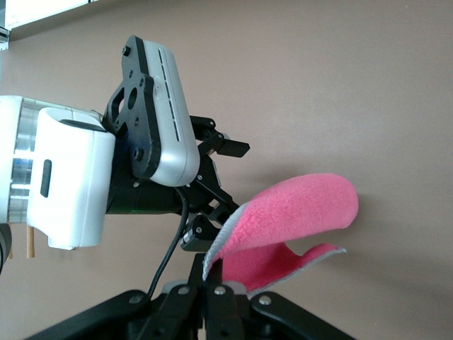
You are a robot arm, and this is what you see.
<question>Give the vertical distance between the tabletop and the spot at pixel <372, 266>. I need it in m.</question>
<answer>0.000 meters</answer>
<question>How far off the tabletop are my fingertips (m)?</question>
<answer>0.334 meters</answer>
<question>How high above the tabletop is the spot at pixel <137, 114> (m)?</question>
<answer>0.331 meters</answer>
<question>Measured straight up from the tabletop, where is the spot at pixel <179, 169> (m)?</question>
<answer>0.326 meters</answer>
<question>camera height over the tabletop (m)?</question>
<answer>0.477 meters</answer>
